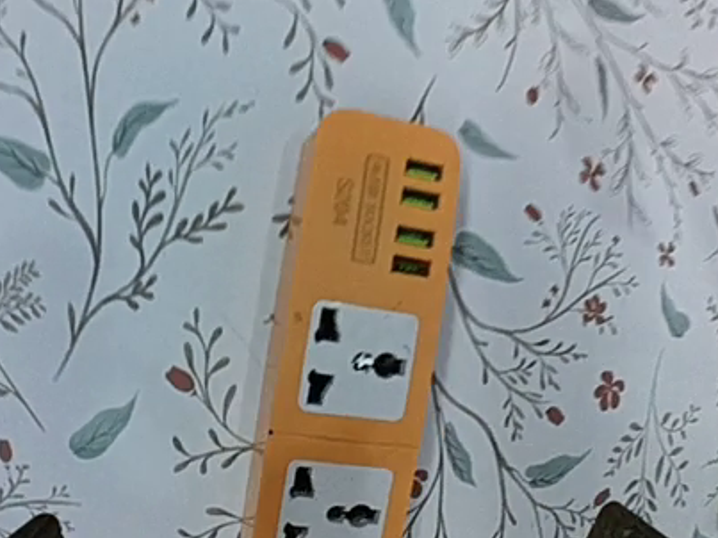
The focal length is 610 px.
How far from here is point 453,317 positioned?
227 millimetres

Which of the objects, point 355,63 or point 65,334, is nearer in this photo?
point 65,334

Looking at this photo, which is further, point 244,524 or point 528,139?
point 528,139

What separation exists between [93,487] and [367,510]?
95 millimetres

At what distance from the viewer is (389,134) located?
0.624ft

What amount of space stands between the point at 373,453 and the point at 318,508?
0.025m

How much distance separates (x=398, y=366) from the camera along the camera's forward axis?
0.618ft

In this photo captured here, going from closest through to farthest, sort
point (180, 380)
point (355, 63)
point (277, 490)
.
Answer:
point (277, 490) < point (180, 380) < point (355, 63)

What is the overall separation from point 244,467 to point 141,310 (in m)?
0.066

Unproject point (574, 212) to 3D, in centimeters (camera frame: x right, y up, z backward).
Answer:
(9.0, 2.3, -24.3)

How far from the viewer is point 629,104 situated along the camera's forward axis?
0.255 metres

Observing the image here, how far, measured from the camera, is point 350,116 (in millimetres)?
187

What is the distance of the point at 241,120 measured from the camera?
0.209 meters

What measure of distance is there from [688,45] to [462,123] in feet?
0.487

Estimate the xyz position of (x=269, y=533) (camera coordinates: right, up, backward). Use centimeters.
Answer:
(-2.7, -8.2, -17.6)

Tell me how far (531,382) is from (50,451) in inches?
7.19

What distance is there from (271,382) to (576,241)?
13.9cm

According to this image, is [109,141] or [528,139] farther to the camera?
[528,139]

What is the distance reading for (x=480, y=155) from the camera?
23.3 cm

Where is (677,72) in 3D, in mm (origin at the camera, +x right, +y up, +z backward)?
(161, 96, -265)

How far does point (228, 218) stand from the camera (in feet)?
0.677

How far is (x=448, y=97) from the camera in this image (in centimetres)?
23.0

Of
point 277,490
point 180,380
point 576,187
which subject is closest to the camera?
point 277,490
